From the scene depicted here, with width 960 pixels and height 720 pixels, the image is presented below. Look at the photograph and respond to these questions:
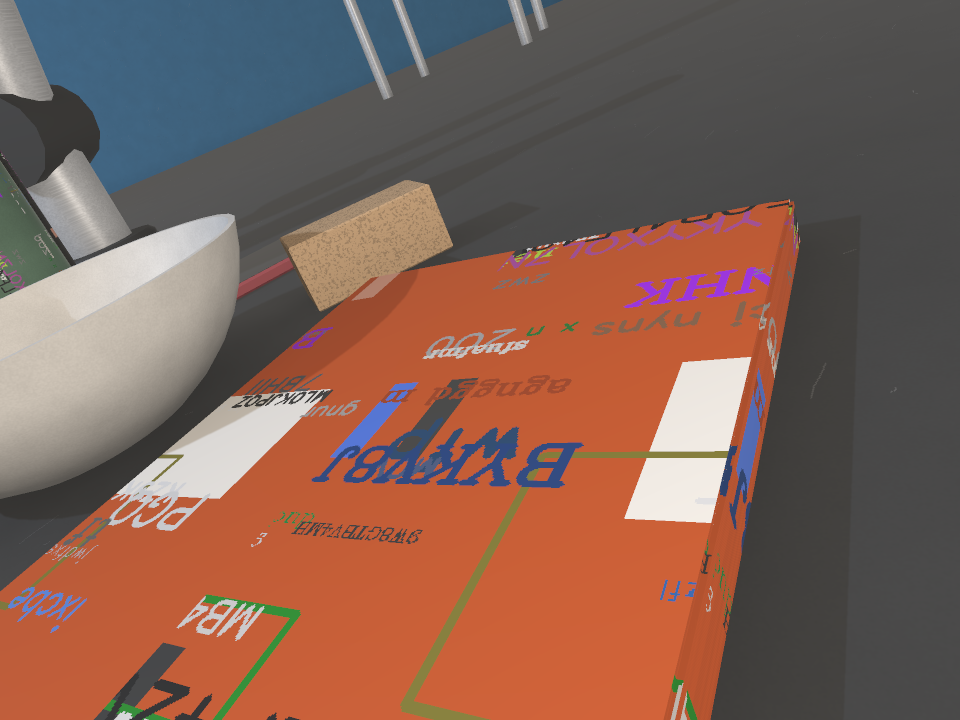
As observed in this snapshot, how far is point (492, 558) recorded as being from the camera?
0.12 m

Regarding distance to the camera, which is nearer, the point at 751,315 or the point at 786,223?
the point at 751,315

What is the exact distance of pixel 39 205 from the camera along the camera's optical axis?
0.62 metres

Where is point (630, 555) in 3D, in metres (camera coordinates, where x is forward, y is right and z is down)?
(0.108, 0.024, 0.031)

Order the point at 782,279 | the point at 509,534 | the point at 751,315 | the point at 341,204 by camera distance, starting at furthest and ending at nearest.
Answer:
1. the point at 341,204
2. the point at 782,279
3. the point at 751,315
4. the point at 509,534

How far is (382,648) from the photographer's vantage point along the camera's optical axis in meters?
0.11

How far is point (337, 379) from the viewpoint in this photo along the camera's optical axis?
0.21 metres

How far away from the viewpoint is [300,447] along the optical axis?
183 millimetres

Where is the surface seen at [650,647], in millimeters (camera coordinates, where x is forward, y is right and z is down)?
(93, 23, 39)

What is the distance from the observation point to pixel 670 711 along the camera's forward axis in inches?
3.36

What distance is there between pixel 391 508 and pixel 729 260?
0.11 m

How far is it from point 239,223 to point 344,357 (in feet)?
1.80

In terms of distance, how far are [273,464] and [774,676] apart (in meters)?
0.13

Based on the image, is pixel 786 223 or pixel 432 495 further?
pixel 786 223

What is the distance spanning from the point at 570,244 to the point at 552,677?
0.573 feet

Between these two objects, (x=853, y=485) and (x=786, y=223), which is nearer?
(x=853, y=485)

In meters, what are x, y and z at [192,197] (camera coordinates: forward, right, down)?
(1.245, -0.522, -0.295)

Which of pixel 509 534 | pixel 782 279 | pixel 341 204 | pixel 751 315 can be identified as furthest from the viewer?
pixel 341 204

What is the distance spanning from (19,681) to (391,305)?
0.16m

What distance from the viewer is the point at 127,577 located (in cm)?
15.7

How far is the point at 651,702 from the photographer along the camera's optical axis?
8.6 centimetres

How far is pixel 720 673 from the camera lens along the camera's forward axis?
0.10 metres

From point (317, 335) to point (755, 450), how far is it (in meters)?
0.17
